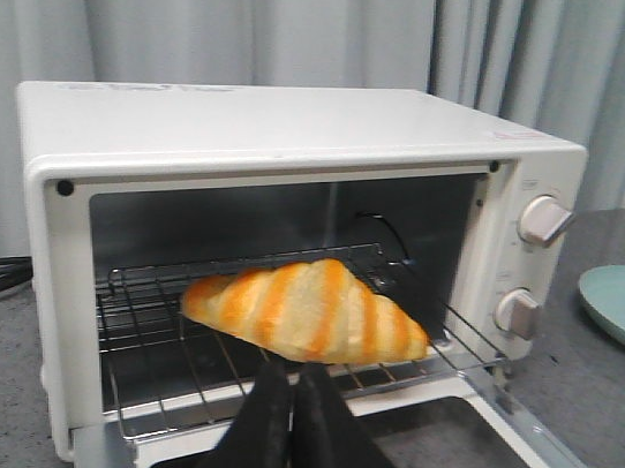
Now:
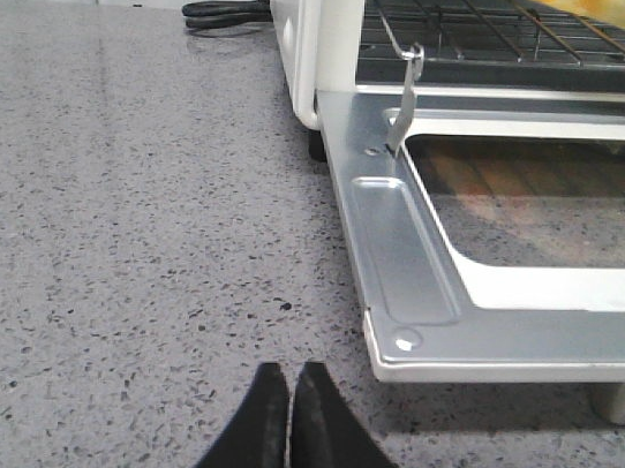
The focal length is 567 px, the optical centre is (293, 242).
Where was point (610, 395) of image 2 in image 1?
out of view
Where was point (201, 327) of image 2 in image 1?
out of view
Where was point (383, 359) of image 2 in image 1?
out of view
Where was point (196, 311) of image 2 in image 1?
out of view
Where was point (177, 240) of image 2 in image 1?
out of view
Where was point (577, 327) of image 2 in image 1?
out of view
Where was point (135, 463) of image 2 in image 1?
out of view
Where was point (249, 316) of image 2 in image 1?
out of view
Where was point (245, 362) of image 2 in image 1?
out of view
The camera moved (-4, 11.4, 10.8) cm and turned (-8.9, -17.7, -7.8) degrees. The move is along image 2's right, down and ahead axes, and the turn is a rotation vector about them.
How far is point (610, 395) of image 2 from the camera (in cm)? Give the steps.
Same point in image 1: out of view, so can't triangulate
Depth ≈ 16.3 cm
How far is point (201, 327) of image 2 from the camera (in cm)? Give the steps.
Same point in image 1: out of view, so can't triangulate
Depth ≈ 19.4 cm
